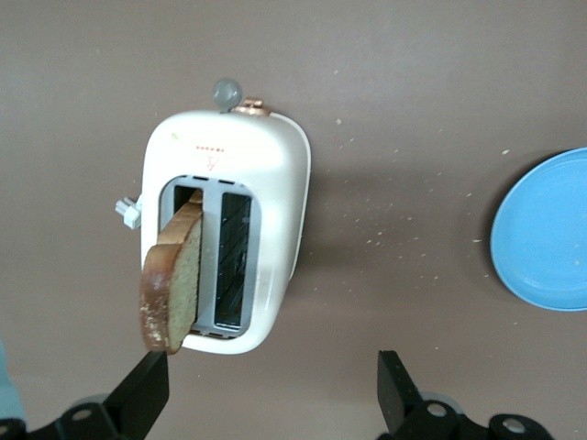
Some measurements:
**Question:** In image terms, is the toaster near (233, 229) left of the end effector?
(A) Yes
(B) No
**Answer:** (A) Yes

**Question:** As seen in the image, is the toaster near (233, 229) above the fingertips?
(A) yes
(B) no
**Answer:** (A) yes

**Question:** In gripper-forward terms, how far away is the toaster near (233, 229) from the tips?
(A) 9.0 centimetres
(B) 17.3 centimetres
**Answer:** (B) 17.3 centimetres

